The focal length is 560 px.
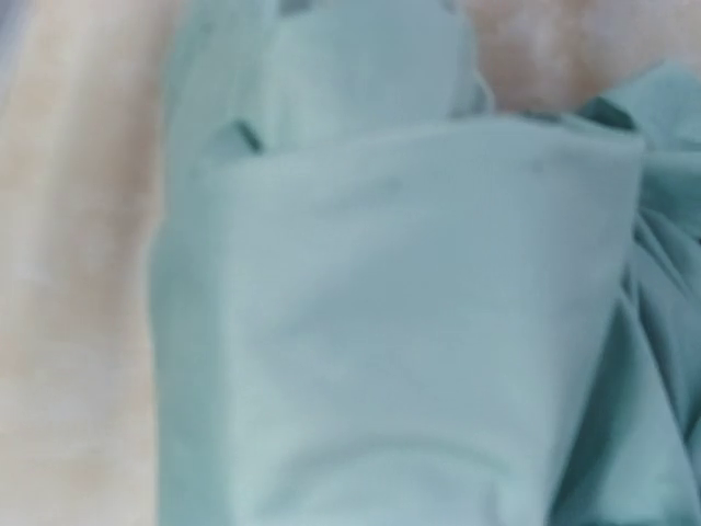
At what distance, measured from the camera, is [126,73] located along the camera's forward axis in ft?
0.520

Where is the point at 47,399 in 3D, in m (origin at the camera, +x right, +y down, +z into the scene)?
(-0.081, 0.037, 0.139)

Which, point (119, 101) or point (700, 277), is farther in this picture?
point (119, 101)

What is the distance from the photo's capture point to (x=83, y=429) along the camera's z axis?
0.135 m

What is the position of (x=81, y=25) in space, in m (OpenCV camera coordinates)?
(-0.088, -0.080, 0.168)

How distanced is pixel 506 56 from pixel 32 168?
0.466 feet

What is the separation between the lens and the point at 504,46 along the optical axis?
136mm

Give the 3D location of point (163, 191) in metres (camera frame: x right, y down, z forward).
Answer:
(-0.049, -0.019, 0.146)

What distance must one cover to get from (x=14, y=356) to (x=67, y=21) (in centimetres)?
11.3

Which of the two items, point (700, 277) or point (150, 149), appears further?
point (150, 149)

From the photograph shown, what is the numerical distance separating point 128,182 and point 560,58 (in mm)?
120

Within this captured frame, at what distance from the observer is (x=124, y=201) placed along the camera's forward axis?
148mm

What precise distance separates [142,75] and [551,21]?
0.385 ft

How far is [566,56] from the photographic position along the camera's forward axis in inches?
5.20

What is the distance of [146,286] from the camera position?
5.52 inches

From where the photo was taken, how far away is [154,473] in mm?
128

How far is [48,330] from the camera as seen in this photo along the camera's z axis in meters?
0.143

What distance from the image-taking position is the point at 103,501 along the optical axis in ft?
0.423

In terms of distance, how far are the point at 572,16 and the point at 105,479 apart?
17.1 cm

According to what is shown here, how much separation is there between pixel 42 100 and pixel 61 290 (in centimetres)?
6.6
